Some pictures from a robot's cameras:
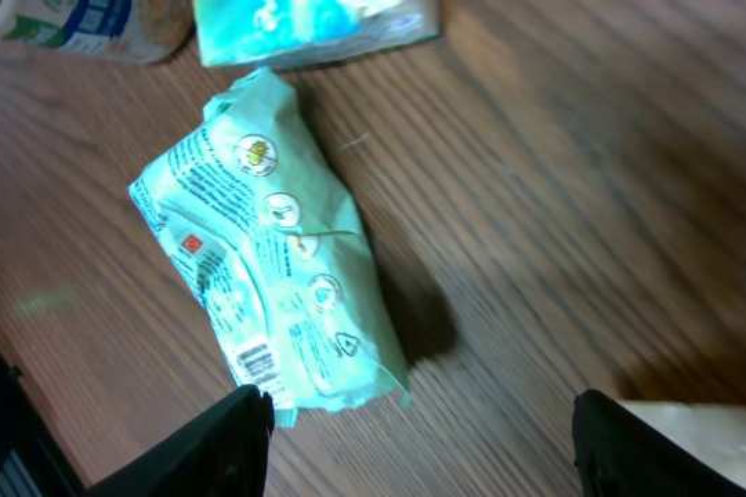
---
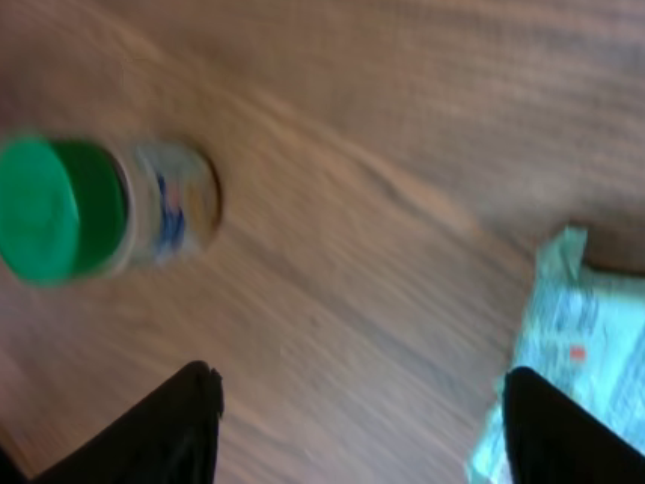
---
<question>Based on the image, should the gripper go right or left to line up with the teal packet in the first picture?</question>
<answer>Left</answer>
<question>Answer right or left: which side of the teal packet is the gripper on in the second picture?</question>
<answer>Left</answer>
